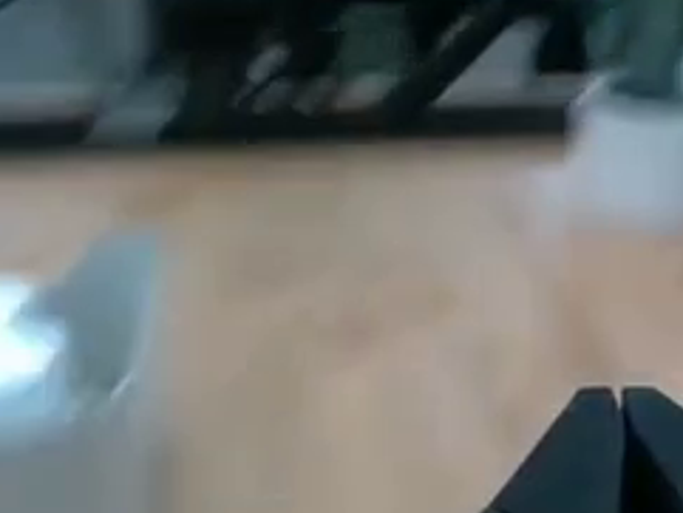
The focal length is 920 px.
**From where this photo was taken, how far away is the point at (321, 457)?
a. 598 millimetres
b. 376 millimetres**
b. 376 millimetres

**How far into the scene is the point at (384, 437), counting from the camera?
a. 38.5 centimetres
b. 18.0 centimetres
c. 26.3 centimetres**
a. 38.5 centimetres

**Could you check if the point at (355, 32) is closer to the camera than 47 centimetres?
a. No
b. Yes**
a. No

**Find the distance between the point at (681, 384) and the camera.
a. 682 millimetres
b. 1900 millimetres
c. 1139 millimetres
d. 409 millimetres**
d. 409 millimetres

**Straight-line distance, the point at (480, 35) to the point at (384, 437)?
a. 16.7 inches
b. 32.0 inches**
a. 16.7 inches

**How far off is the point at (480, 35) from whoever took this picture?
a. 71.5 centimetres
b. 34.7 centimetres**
a. 71.5 centimetres

